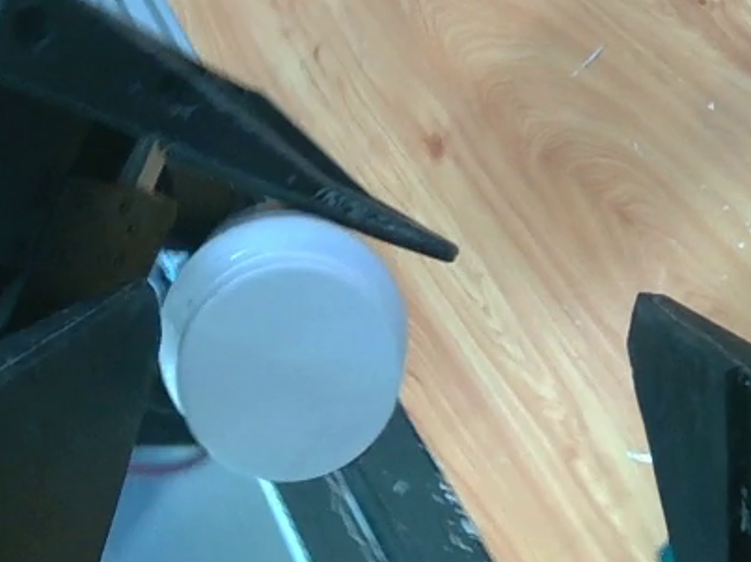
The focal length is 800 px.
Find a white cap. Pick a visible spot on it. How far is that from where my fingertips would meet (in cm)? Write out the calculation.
Where the fingertips would meet: pixel (390, 302), depth: about 14.9 cm
White cap: pixel (284, 321), depth: about 14.0 cm
Ahead = object depth - fingertip depth = 14.0 - 14.9 = -0.9 cm
Right of the fingertips: about -1.8 cm
Down from the fingertips: about 0.2 cm
Distance = sqrt(ahead^2 + right^2 + down^2) = sqrt((-0.9)^2 + (-1.8)^2 + 0.2^2) = 2.0 cm
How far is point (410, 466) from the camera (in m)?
0.452
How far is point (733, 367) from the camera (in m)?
0.099
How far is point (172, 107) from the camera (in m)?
0.166
